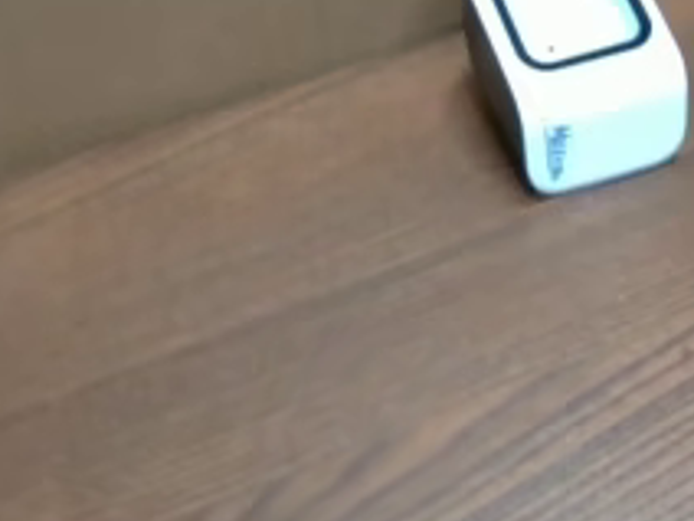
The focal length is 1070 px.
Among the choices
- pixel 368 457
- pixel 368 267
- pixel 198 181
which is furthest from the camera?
pixel 198 181

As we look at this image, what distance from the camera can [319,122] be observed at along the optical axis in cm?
61.7

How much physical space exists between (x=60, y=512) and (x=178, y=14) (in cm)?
28.2

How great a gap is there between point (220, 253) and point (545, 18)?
0.669ft

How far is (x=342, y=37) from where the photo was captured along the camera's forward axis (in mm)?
645

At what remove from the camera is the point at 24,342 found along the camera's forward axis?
0.534m

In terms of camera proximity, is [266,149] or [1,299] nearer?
[1,299]

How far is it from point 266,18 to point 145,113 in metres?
0.090

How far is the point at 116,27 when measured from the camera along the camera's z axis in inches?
23.58

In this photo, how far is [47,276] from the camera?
0.564 m

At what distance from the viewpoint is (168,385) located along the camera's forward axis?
503mm

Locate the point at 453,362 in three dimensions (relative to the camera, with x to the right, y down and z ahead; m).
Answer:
(0.050, 0.047, 0.487)

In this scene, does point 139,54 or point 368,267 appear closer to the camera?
point 368,267

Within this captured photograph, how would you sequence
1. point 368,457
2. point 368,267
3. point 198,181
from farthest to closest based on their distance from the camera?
point 198,181
point 368,267
point 368,457

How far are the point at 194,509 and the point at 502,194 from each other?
226mm

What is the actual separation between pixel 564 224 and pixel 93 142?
0.913 feet

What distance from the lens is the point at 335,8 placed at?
631 millimetres

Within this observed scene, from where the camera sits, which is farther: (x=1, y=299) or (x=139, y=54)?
(x=139, y=54)

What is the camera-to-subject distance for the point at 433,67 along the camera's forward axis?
0.639 meters

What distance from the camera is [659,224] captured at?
526 millimetres

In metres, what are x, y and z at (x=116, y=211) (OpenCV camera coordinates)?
(-0.122, -0.026, 0.590)

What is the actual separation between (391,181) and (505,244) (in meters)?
0.079

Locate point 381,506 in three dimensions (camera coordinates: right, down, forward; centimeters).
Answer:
(1.5, 10.2, 44.1)
